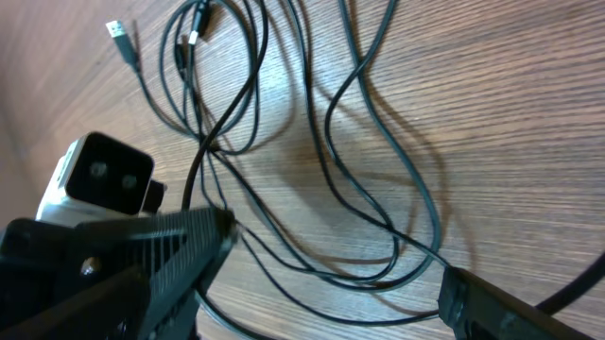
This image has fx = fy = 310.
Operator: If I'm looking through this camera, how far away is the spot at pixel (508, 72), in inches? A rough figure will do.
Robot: 5 in
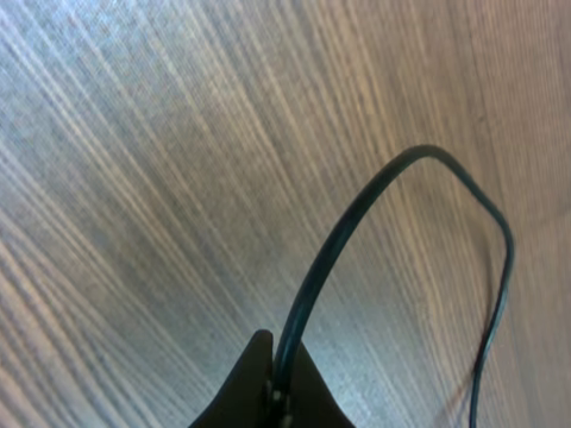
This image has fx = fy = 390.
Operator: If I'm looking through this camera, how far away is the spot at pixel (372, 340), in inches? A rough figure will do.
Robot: 7 in
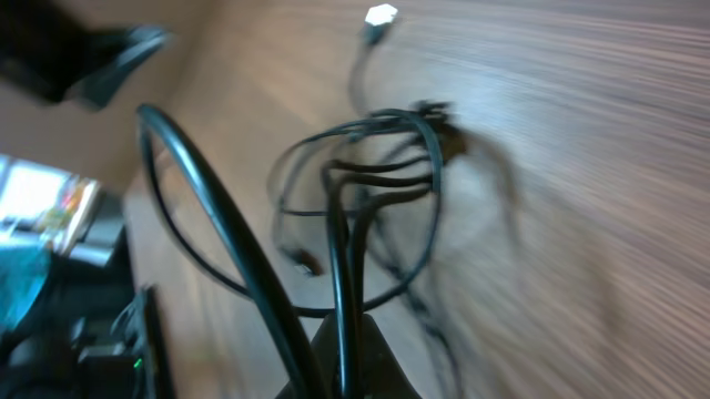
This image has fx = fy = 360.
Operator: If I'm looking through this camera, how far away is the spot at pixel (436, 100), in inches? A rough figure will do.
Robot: 10 in
